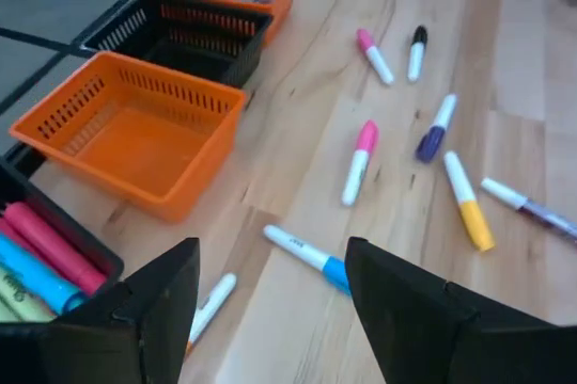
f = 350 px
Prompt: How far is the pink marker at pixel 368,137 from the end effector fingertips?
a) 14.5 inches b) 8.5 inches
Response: b

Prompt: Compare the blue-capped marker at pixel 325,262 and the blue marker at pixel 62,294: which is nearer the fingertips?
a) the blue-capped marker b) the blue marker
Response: a

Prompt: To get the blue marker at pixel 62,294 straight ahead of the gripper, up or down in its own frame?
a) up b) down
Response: b

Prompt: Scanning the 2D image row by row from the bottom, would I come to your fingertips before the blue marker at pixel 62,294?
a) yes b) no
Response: b

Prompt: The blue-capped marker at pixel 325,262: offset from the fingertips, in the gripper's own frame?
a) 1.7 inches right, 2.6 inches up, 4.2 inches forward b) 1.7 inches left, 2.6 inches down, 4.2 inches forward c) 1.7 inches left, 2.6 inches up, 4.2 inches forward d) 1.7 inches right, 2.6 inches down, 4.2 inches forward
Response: d

